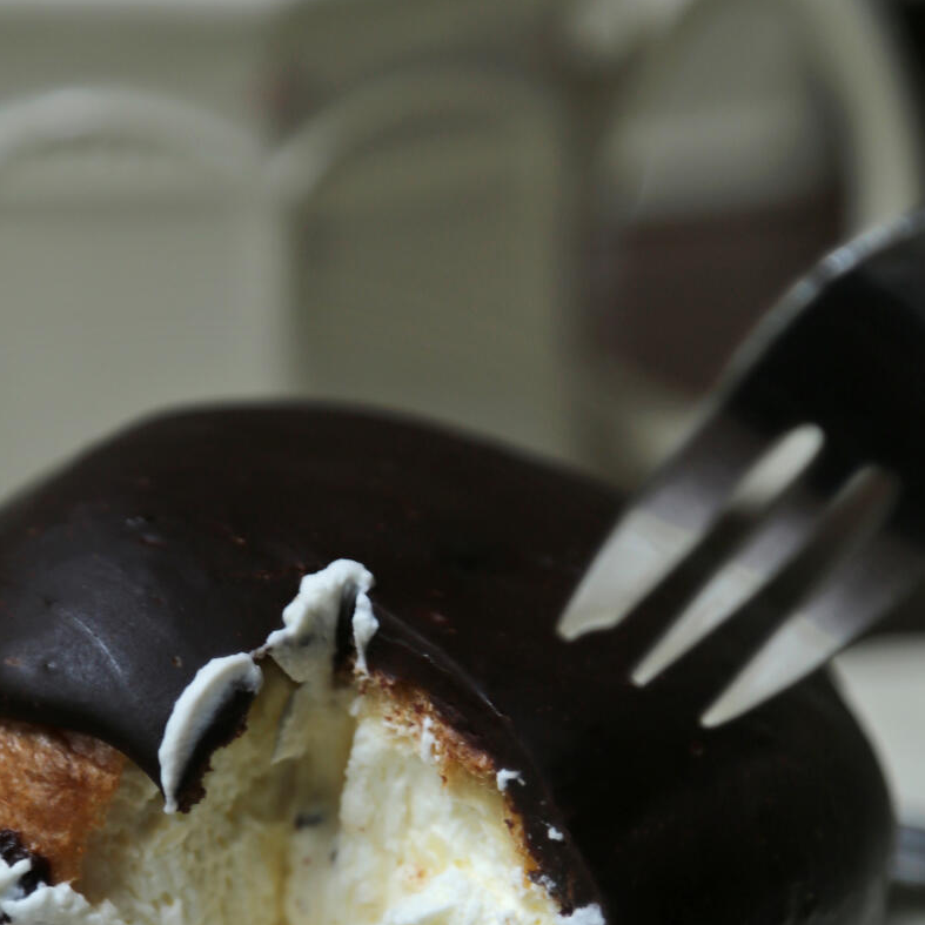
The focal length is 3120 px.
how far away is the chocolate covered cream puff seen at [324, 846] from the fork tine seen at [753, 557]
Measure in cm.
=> 4.8 cm
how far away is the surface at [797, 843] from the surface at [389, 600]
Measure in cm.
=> 4.0 cm
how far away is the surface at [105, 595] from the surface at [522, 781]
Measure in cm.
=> 3.8 cm
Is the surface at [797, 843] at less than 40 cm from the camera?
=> yes
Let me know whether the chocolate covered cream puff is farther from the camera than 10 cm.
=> yes
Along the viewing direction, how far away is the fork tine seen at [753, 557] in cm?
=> 28.1 cm
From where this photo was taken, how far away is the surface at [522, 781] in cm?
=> 24.9 cm
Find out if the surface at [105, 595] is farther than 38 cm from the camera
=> no
